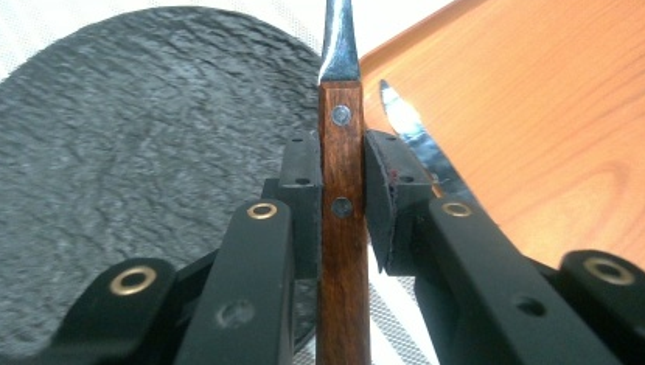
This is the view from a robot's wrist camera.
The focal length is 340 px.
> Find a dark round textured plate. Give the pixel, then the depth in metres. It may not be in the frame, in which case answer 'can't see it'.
[134, 165], 0.191 meters
